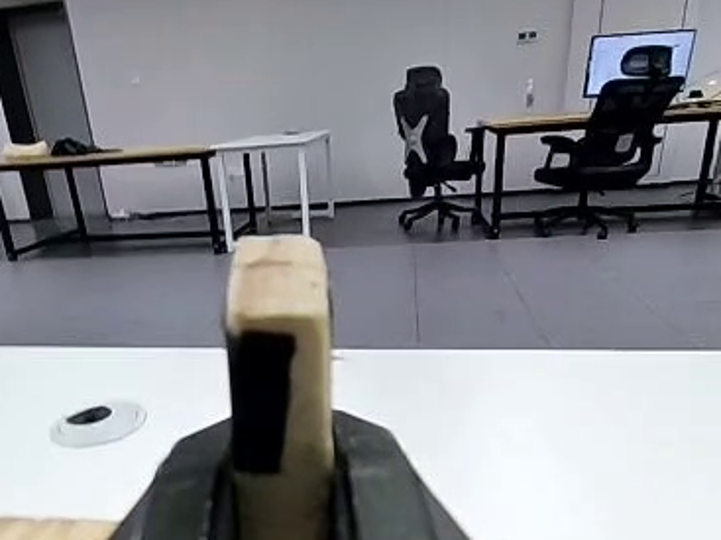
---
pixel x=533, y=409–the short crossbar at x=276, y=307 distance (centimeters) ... 28.6
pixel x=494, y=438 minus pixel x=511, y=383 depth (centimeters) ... -5.1
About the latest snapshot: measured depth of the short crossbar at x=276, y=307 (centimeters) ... 6.7
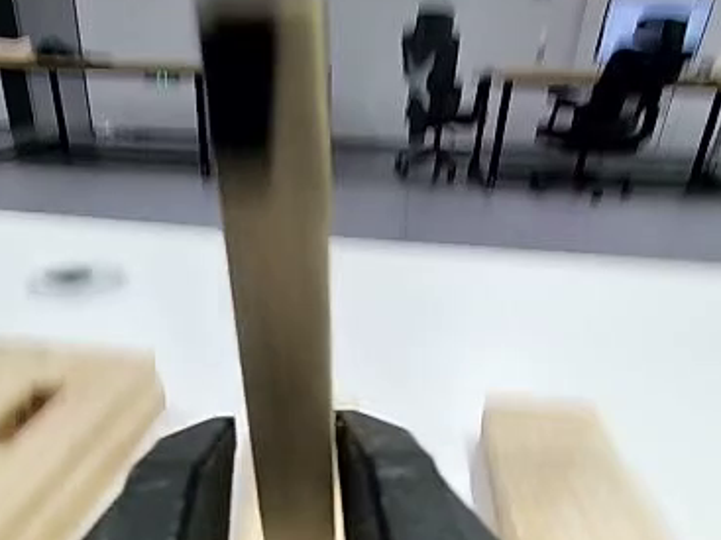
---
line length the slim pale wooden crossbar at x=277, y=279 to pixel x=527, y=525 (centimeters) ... 11.2
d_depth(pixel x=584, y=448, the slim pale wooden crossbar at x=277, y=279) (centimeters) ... 10.8
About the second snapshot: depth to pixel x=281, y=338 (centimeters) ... 7.7
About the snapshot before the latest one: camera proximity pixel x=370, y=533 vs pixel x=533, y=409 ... pixel x=370, y=533
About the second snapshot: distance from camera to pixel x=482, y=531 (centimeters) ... 6.4
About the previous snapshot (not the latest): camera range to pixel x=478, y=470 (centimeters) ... 27.6
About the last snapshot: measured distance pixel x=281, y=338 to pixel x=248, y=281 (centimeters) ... 0.9
